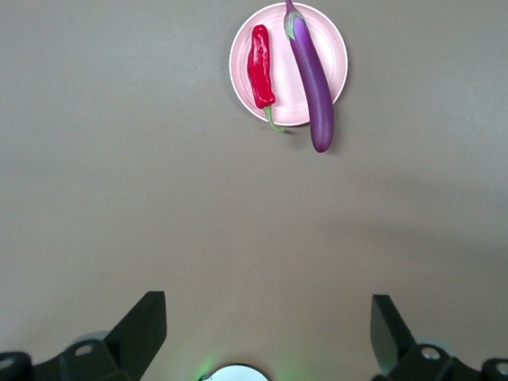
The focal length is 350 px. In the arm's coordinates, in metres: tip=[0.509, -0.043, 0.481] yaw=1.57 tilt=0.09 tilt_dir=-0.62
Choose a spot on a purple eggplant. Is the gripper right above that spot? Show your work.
Purple eggplant: pixel (319, 98)
Where the gripper would land: (298, 175)
Gap right in the image ≈ 0.036 m
Gap up in the image ≈ 0.131 m
Image right, in the arm's axes = (cos(yaw), sin(yaw)) = (cos(1.57), sin(1.57)) = (0.001, 1.000)
Image up, in the arm's axes = (-sin(yaw), cos(yaw)) = (-1.000, 0.001)
Move = gap right · image right + gap up · image up = 0.036 · (0.001, 1.000) + 0.131 · (-1.000, 0.001) = (-0.131, 0.036) m
Goal = tip + move = (0.509, -0.043) + (-0.131, 0.036) = (0.378, -0.007) m
Distance to move = √((-0.131)² + 0.036²) = 0.136 m
Lined up (within 0.02 m)? 0.136 ≥ 0.02, so no
